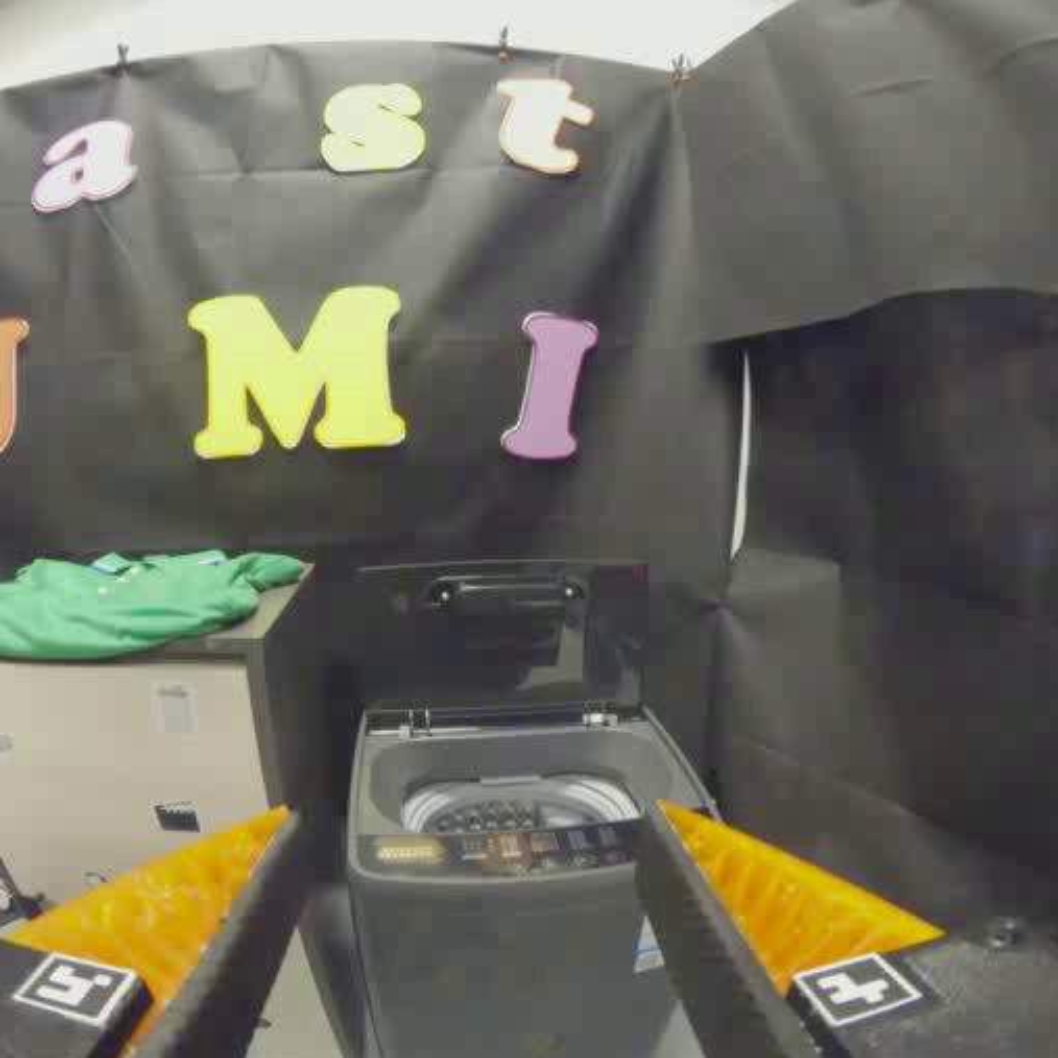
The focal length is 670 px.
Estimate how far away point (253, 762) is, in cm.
56.8
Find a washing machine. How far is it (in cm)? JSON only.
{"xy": [516, 760], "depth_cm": 81.3}
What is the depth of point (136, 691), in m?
0.536
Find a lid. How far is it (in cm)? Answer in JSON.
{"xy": [497, 635], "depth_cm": 82.8}
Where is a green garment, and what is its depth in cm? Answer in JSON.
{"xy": [99, 608], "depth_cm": 54.8}
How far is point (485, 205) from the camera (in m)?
1.047
